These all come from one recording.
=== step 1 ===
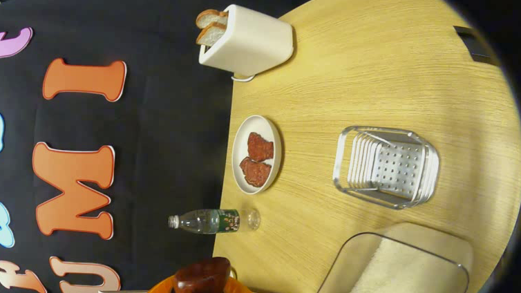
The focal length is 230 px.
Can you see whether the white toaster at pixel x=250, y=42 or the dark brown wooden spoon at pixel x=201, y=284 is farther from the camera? the white toaster
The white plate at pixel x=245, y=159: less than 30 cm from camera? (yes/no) no
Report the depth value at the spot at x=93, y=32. approximately 52.6 cm
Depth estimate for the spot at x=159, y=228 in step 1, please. approximately 68.3 cm
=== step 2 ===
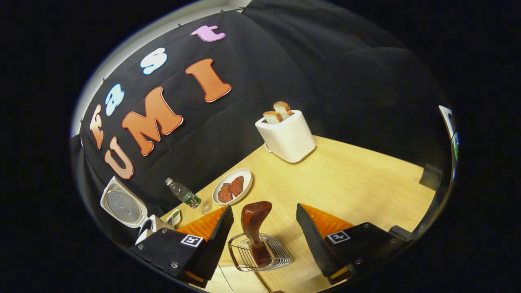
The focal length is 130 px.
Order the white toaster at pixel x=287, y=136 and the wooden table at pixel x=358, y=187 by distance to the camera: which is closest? the wooden table
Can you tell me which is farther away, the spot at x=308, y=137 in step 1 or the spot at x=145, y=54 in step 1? the spot at x=145, y=54 in step 1
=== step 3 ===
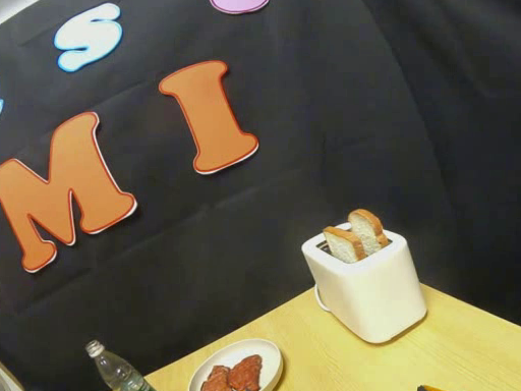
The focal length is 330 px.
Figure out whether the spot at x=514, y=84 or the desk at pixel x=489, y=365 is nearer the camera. the desk at pixel x=489, y=365
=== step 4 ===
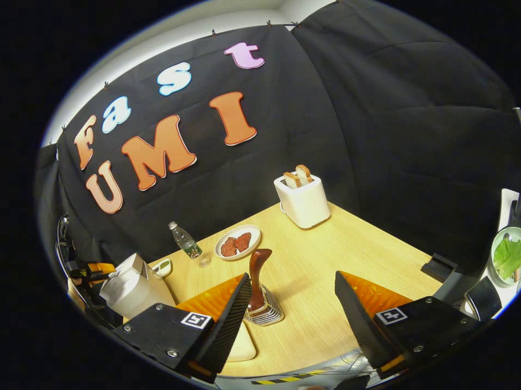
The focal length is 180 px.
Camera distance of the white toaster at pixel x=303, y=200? approximately 51.4 cm
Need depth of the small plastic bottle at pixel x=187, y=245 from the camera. approximately 56.4 cm
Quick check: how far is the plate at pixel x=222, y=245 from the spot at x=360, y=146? approximately 84.7 cm
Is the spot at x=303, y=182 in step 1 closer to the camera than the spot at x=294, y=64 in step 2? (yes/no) yes
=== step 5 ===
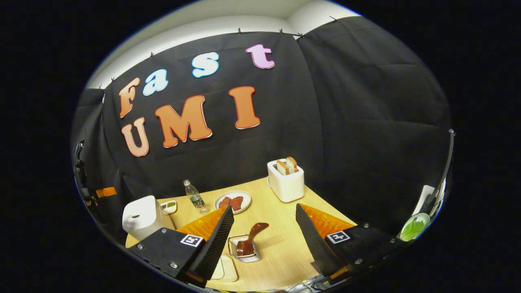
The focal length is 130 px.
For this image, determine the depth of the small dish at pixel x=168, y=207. approximately 60.3 cm
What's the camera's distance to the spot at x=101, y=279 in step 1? approximately 55.5 cm
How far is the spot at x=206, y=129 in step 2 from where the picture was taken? approximately 65.9 cm
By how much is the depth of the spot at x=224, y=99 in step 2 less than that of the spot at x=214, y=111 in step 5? 10.1 cm
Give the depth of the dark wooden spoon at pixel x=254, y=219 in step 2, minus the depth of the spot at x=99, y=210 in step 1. -44.8 cm
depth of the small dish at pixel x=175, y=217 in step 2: approximately 50.4 cm
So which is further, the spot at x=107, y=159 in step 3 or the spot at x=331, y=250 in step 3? the spot at x=107, y=159 in step 3
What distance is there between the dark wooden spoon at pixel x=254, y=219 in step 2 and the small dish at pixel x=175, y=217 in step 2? approximately 70.5 cm
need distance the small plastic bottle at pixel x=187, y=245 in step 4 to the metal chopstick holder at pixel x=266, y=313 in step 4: approximately 40.8 cm
